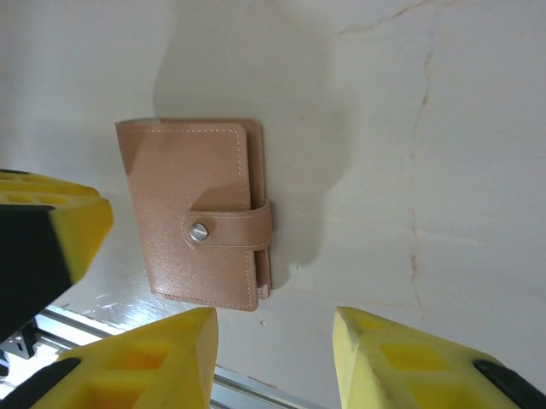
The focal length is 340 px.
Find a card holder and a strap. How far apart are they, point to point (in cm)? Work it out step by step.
Card holder: pixel (194, 170), depth ≈ 16.5 cm
Strap: pixel (245, 230), depth ≈ 16.5 cm
Difference across the image ≈ 3.9 cm
Depth difference = 16.5 - 16.5 = 0.0 cm
Distance = √(difference across the image² + depth difference²) = √(3.9² + 0.0²) = 3.9 cm
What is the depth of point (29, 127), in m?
0.221
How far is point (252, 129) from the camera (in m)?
0.159
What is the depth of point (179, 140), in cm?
16.1
